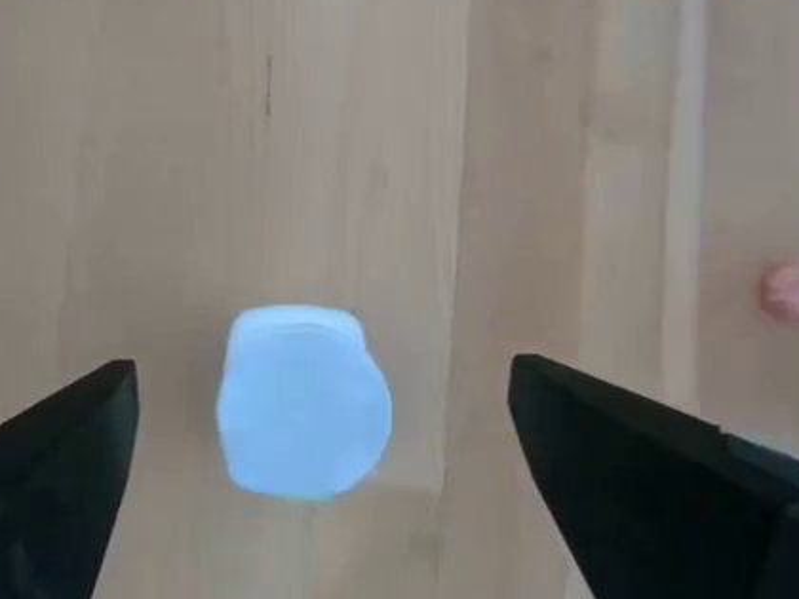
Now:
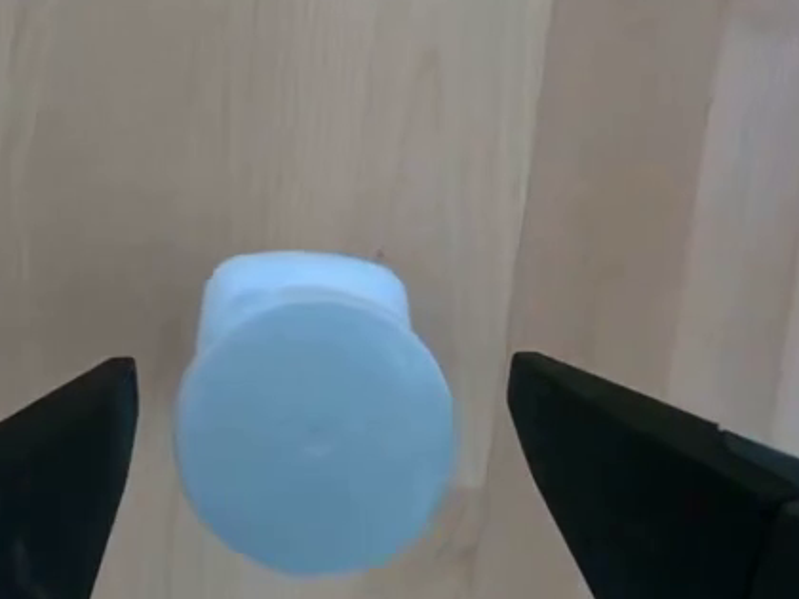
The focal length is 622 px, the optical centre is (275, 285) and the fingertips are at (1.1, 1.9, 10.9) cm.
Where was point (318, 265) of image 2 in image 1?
[300, 311]
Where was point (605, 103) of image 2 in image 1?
[508, 194]
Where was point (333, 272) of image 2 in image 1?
[310, 315]
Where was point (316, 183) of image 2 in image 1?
[300, 257]
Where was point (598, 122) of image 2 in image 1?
[504, 208]
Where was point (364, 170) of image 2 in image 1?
[334, 247]
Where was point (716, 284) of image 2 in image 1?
[604, 320]
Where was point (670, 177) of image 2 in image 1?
[561, 246]
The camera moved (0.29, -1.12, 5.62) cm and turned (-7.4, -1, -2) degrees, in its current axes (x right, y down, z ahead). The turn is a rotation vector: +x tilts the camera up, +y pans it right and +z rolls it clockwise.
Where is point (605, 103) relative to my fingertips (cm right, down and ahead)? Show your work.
In image 1: (508, 194)
Lens distortion: small
Without the rotation = (508, 194) rotated by (7.4, 1, 2) degrees = (532, 118)
Shift in x = 532 − 605 = -73 px
Pixels from centre = 532 − 275 = 257 px
Depth = (focal length × move right − pixels from centre × move ahead) ÷ shift = (622 × 0.29 − 257 × 5.62) ÷ (-73) = (180.38 − 1444.34) ÷ (-73) = -1263.96 ÷ (-73) = 17.3 cm
Right of the camera = (x − centre x) × depth ÷ focal length = (605 − 275) × 17.3 ÷ 622 = 9.2 cm
Down from the camera = (y − centre y) × depth ÷ focal length = (103 − 285) × 17.3 ÷ 622 = -5.1 cm
Offset = (right, down, depth) − fingertips = (9.2, -5.1, 17.3) − (1.1, 1.9, 10.9) = (8.1, -7.0, 6.4) cm
If I closed now, would that point be between the fingertips? no
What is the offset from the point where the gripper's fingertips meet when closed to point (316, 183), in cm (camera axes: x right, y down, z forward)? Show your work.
In image 1: (300, 257)
Lens distortion: small
Without the rotation = (300, 257) rotated by (7.4, 1, 2) degrees = (314, 177)
Shift in y = 177 − 183 = -6 px, too small to triangulate
Estimated depth ≈ 16.6 cm
Right of the camera = (x − centre x) × depth ÷ focal length = (316 − 275) × 16.6 ÷ 622 = 1.1 cm
Down from the camera = (y − centre y) × depth ÷ focal length = (183 − 285) × 16.6 ÷ 622 = -2.7 cm
Offset = (right, down, depth) − fingertips = (1.1, -2.7, 16.6) − (1.1, 1.9, 10.9) = (0.0, -4.6, 5.7) cm
If I closed now, would that point be between the fingertips? no
